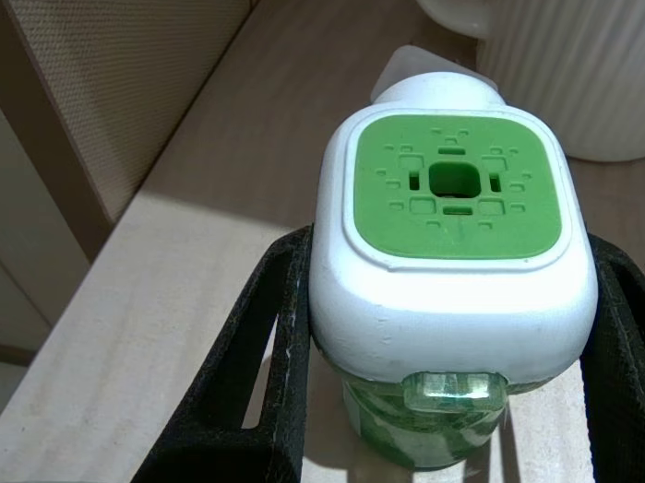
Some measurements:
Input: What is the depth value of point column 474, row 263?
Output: about 9.2 cm
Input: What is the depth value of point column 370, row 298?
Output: about 9.3 cm
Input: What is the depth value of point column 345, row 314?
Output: about 9.5 cm
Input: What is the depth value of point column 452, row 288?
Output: about 9.2 cm
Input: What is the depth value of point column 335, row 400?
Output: about 16.2 cm
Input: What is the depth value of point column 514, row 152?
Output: about 10.6 cm
